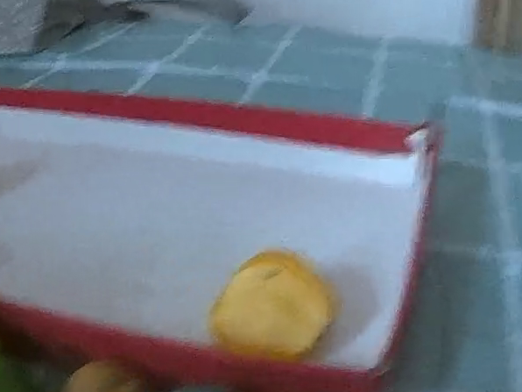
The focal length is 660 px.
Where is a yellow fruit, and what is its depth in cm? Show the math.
Position in the image: (276, 306)
Edge pixels: (230, 280), (317, 341)
Size in pixels = √((317 − 230)² + (341 − 280)²) = 106 px
Actual size ≈ 3.9 cm
Depth = focal length × actual size ÷ size in pixels = 660 × 3.9 ÷ 106 = 24.3 cm
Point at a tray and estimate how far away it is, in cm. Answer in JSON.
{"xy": [110, 215], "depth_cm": 33.5}
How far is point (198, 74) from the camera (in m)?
0.524
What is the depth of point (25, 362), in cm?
24.1
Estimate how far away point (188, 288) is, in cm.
28.2
